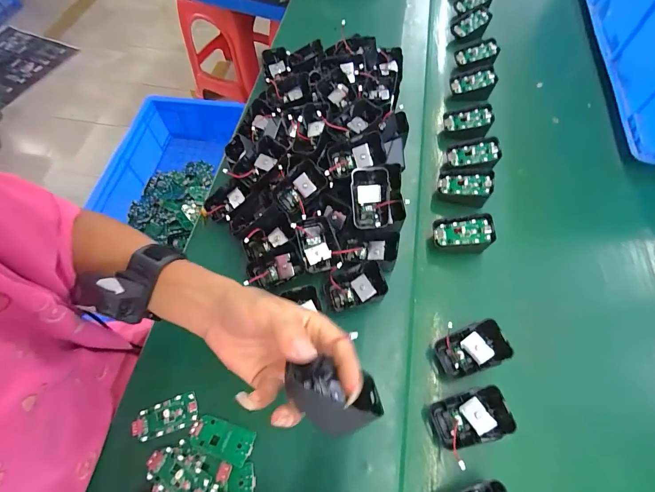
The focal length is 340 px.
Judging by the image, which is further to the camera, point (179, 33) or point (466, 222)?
point (179, 33)

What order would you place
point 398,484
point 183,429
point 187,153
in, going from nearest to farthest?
point 398,484 < point 183,429 < point 187,153

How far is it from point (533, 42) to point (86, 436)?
3.171 ft

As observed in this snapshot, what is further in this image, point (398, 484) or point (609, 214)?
point (609, 214)

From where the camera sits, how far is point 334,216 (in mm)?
421

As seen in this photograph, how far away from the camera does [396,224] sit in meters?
0.410

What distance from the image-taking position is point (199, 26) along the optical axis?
77.08 inches

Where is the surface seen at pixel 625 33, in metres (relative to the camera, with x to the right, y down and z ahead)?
(0.484, -0.344, 0.551)

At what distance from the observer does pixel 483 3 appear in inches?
26.26

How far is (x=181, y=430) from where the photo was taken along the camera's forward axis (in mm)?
346

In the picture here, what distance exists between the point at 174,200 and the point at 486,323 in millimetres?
840

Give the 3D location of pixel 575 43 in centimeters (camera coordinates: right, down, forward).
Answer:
(49.8, -40.6, 68.2)

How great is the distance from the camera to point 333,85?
0.479m

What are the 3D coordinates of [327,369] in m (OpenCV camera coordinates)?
(0.000, 0.088, 0.244)

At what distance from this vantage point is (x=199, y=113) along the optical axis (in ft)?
3.249

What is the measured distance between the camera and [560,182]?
0.608 m

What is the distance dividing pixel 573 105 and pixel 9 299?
31.43 inches

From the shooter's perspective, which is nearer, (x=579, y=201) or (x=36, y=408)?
(x=36, y=408)

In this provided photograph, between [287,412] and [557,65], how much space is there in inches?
31.12

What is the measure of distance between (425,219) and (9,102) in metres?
2.232

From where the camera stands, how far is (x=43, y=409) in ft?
0.833

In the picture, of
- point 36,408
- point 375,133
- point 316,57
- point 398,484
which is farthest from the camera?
point 316,57

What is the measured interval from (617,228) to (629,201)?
0.162 feet
